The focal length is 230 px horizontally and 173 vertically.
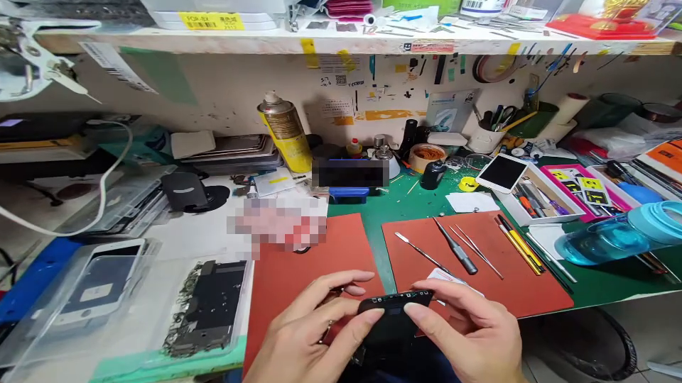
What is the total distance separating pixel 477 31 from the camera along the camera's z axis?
20.3 centimetres

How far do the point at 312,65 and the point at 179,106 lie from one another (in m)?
0.436

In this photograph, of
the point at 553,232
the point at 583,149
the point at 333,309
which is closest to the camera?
the point at 333,309

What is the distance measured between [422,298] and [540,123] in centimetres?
61.0

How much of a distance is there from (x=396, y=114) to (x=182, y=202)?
1.633 ft

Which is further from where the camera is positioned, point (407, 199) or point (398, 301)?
point (407, 199)

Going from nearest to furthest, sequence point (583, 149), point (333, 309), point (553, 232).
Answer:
point (333, 309), point (553, 232), point (583, 149)

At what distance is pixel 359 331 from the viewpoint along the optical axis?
0.195m

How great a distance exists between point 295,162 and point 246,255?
257 mm

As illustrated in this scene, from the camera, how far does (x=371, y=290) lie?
352 millimetres

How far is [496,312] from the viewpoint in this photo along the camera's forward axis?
177mm

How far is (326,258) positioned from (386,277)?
0.107 metres

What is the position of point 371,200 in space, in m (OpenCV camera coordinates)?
(0.067, 0.026, 0.476)

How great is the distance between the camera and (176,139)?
0.648 metres

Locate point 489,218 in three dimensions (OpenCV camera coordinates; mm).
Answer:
(292, 71, 403)

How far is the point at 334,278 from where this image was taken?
0.229 meters

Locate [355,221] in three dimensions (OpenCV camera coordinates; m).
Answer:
(0.030, 0.077, 0.444)

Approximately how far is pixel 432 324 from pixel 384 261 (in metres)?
0.190

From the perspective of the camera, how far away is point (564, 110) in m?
0.444

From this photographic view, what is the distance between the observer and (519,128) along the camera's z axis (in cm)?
50.1

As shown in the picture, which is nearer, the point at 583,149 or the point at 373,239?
the point at 373,239

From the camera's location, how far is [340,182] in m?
0.631
